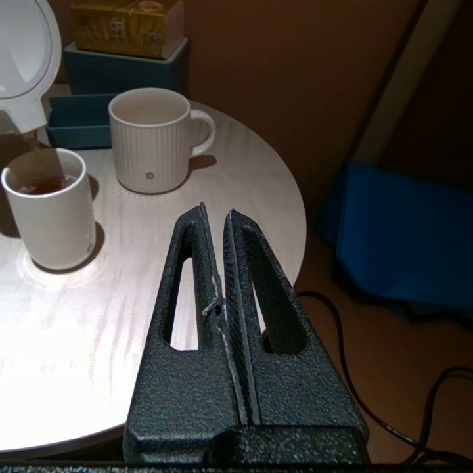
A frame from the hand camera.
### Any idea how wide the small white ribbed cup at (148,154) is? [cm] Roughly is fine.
12 centimeters.

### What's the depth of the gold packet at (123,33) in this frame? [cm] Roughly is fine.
56 centimeters.

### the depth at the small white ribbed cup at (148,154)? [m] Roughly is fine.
0.46 meters.

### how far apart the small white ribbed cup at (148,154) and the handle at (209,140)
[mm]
88 millimeters.

